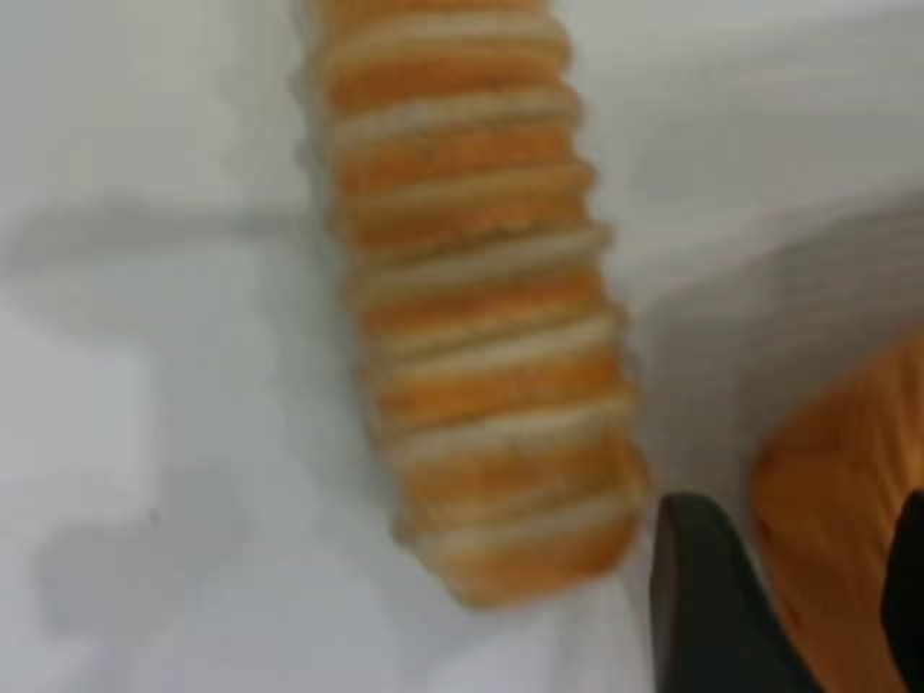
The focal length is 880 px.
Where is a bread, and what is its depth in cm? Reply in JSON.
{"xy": [506, 400], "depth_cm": 18.8}
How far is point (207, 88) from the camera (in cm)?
20.9
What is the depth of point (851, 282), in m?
0.258
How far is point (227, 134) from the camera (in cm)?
21.1
